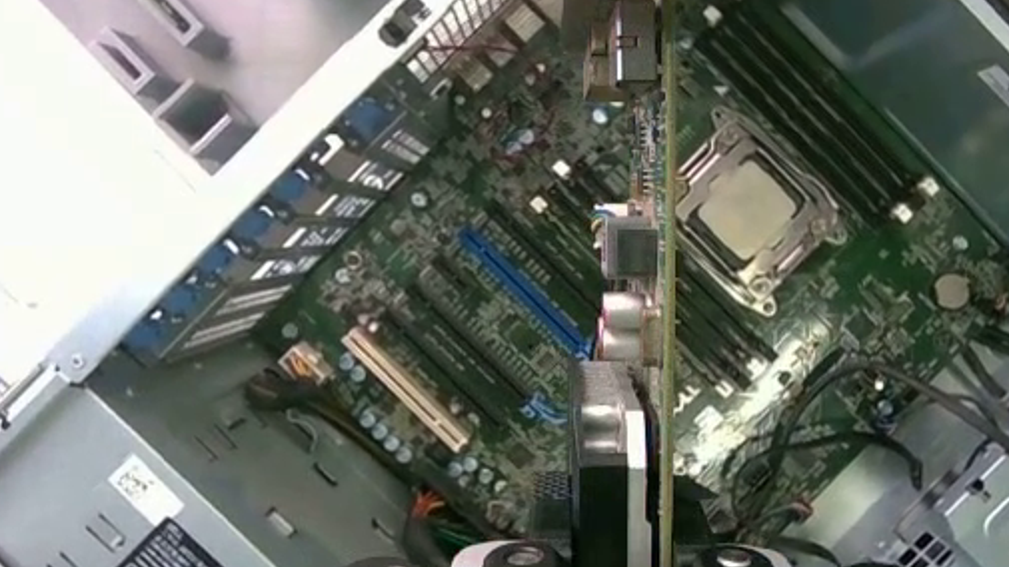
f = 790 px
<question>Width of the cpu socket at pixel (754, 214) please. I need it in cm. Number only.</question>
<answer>8.3</answer>
